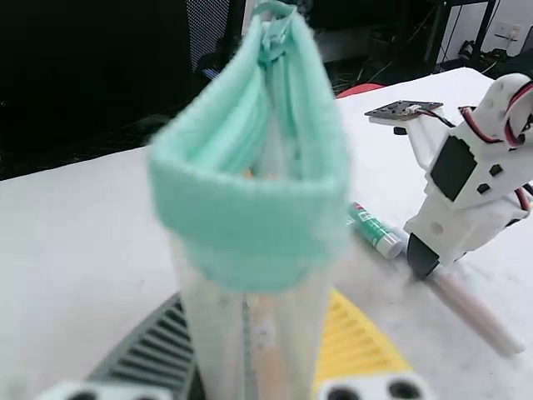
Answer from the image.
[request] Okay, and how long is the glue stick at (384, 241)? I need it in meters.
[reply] 0.059 meters.
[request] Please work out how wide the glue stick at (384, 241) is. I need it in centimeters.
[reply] 2.0 centimeters.
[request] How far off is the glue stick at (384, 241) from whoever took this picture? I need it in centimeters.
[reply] 32.4 centimeters.
